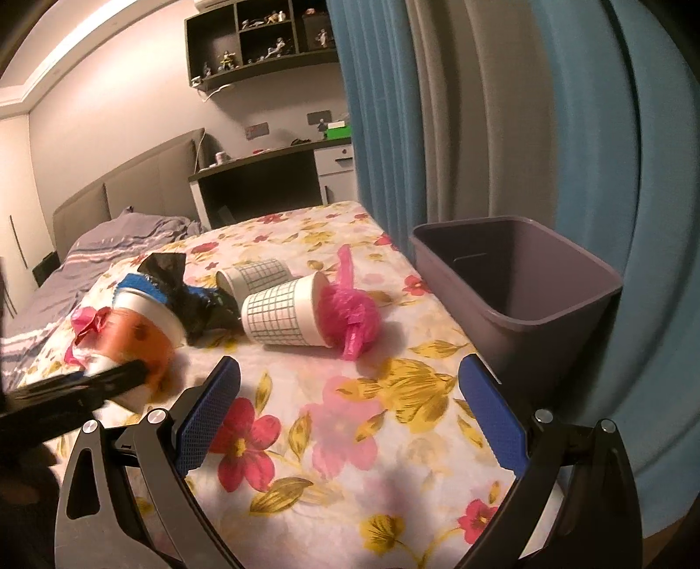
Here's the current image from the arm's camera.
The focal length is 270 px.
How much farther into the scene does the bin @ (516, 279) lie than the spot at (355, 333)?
188 millimetres.
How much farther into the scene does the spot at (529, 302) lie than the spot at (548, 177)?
82 millimetres.
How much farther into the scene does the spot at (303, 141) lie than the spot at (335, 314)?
1464 millimetres.
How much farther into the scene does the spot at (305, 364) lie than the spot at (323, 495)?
97 millimetres.
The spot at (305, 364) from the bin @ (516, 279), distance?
378 millimetres.
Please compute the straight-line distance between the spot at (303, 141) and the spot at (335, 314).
1826 millimetres.
